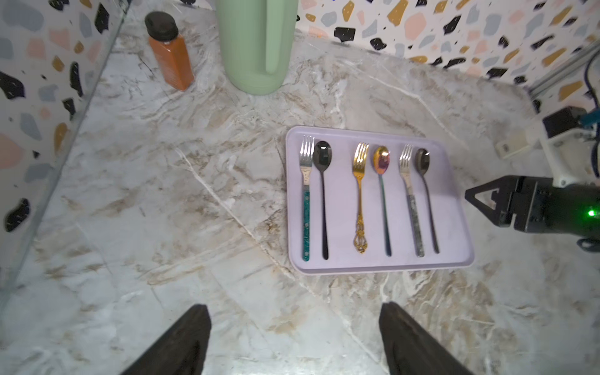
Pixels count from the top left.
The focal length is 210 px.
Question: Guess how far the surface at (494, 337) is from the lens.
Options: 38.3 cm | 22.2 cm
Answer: 38.3 cm

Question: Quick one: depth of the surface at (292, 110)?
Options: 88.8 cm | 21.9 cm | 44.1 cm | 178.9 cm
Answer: 44.1 cm

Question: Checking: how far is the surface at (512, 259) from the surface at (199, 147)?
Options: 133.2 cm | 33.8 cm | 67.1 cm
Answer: 67.1 cm

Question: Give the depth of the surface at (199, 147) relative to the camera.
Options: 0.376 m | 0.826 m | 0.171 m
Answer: 0.376 m

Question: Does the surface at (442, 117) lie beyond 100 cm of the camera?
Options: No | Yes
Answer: No

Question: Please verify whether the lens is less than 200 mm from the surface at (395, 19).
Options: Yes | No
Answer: No

